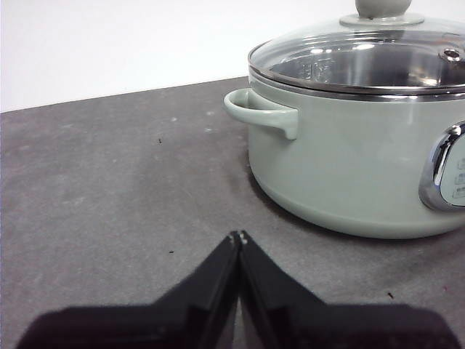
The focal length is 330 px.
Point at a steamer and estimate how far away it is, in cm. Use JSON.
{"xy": [349, 161], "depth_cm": 24.0}
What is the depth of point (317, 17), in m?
0.76
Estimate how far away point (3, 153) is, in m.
0.51
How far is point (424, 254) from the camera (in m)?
0.27
